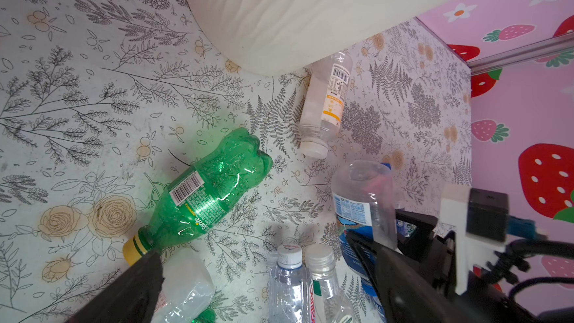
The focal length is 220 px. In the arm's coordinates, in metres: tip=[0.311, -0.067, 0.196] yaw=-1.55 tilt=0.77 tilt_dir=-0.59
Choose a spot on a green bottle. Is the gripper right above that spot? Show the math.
Green bottle: pixel (198, 199)
Going straight down, the gripper lands at: (200, 212)
Error right in the image ≈ -0.004 m
Error up in the image ≈ 0.012 m
Image right, in the arm's axes = (cos(yaw), sin(yaw)) = (cos(-1.55), sin(-1.55)) = (0.021, -1.000)
Image up, in the arm's axes = (-sin(yaw), cos(yaw)) = (1.000, 0.021)
Move = error right * image right + error up * image up = -0.004 * (0.021, -1.000) + 0.012 * (1.000, 0.021) = (0.012, 0.004) m
Target = tip + move = (0.311, -0.067) + (0.012, 0.004) = (0.323, -0.063) m
Length of the move = sqrt(0.012^2 + 0.004^2) = 0.013 m
Lined up (within 0.02 m)? 0.013 < 0.02, so yes
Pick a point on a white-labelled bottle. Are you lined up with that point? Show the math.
White-labelled bottle: pixel (324, 103)
Going straight down, the gripper lands at: (200, 212)
Error right in the image ≈ 0.165 m
Error up in the image ≈ 0.122 m
Image right, in the arm's axes = (cos(yaw), sin(yaw)) = (cos(-1.55), sin(-1.55)) = (0.021, -1.000)
Image up, in the arm's axes = (-sin(yaw), cos(yaw)) = (1.000, 0.021)
Move = error right * image right + error up * image up = 0.165 * (0.021, -1.000) + 0.122 * (1.000, 0.021) = (0.125, -0.162) m
Target = tip + move = (0.311, -0.067) + (0.125, -0.162) = (0.436, -0.229) m
Length of the move = sqrt(0.125^2 + (-0.162)^2) = 0.205 m
Lined up (within 0.02 m)? 0.205 >= 0.02, so no
